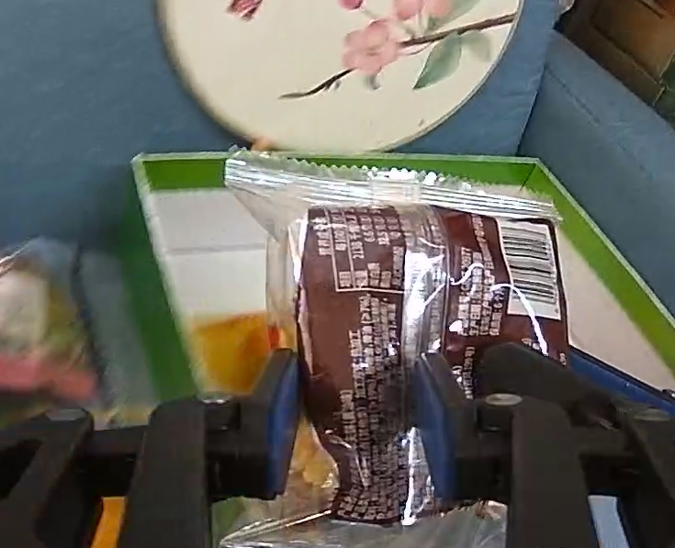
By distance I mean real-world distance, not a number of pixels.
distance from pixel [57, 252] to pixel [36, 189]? Approximately 3.6 cm.
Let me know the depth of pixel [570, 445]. Approximately 8.5 cm.
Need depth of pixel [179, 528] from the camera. Approximately 7.0 cm.
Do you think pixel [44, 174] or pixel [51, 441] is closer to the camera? Pixel [51, 441].
